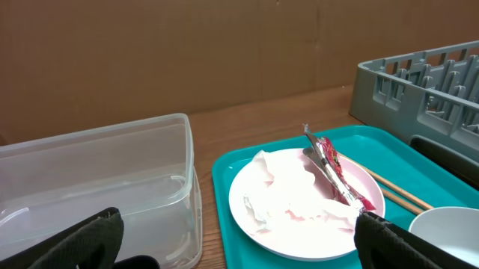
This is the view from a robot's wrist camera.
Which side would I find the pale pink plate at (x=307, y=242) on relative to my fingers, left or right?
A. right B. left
A
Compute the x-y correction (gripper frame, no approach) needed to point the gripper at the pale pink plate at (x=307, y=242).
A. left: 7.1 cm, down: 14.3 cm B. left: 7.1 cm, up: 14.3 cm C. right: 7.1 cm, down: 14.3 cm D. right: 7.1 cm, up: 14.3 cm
C
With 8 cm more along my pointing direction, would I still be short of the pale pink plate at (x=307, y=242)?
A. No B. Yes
B
